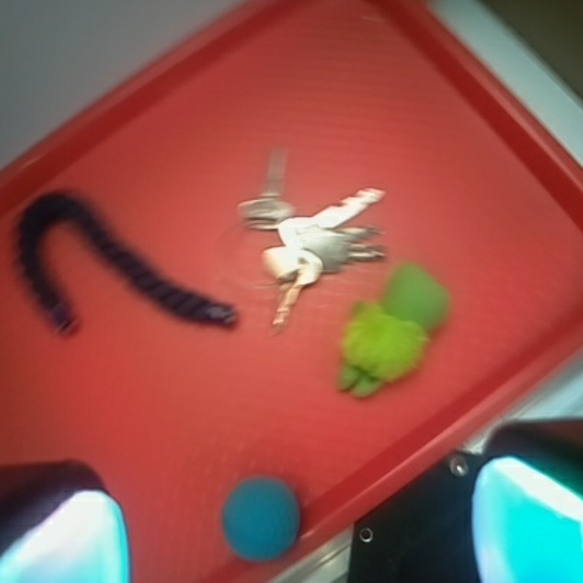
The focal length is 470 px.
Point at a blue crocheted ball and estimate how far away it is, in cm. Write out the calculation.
Location: (259, 517)
Opposite edges: (260, 477), (260, 560)
Span in pixels = 560 - 477 = 83 px
Actual span ~ 4.0 cm
Depth = focal length * actual span / span in pixels = 470 * 4.0 / 83 = 22.7 cm
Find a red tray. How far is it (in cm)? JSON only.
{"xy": [470, 96], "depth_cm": 28.6}
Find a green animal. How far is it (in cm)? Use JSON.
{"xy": [392, 330], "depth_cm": 25.3}
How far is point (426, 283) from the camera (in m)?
0.258
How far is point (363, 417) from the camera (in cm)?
26.7
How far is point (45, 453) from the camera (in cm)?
28.1
